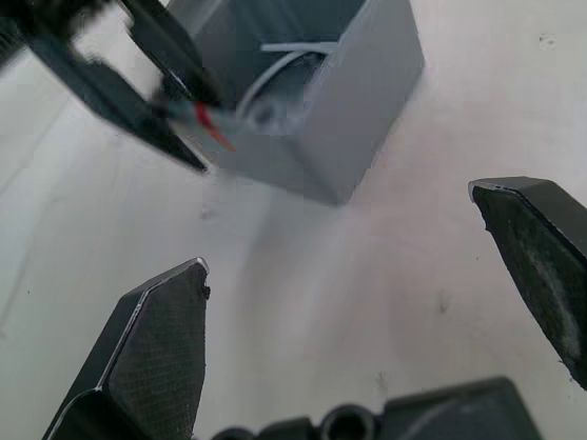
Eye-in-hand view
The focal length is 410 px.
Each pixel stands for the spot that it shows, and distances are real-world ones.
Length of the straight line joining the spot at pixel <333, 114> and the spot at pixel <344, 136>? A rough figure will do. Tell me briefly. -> I get 1 centimetre.
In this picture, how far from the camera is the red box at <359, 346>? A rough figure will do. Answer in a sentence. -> I can't tell, because I don't see any red box.
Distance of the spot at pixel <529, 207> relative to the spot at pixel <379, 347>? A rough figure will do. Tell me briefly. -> Around 6 centimetres, point to point.
